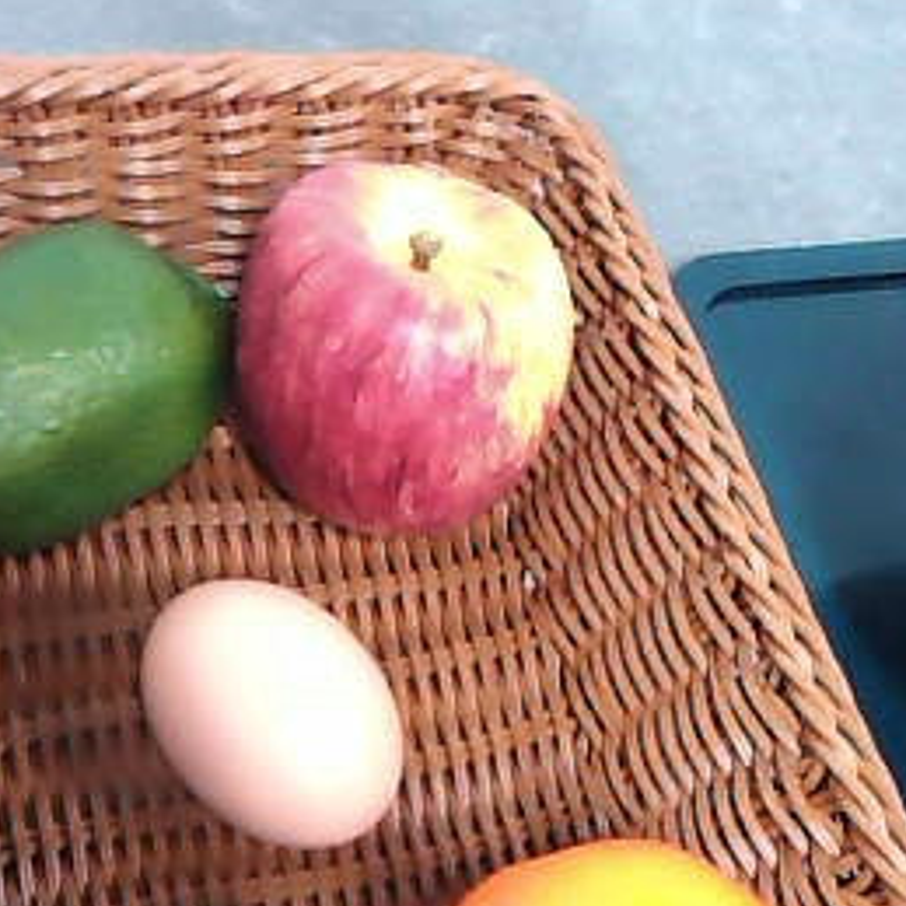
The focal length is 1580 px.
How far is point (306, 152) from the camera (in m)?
0.363
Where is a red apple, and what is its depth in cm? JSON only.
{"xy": [407, 316], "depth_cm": 30.9}
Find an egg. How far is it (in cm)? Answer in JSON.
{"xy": [267, 701], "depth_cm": 29.3}
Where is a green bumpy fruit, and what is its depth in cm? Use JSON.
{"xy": [50, 376], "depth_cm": 30.3}
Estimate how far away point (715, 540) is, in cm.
33.1
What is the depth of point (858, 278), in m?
0.457
